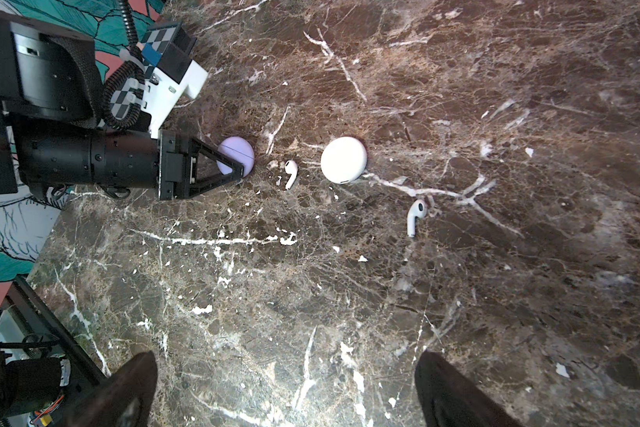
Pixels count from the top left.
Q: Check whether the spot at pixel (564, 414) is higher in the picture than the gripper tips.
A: No.
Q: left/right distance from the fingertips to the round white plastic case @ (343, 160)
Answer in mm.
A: Probably 67 millimetres right.
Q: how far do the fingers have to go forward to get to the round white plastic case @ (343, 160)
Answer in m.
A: 0.212 metres forward.
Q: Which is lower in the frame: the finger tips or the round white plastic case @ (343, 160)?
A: The finger tips are lower in the frame.
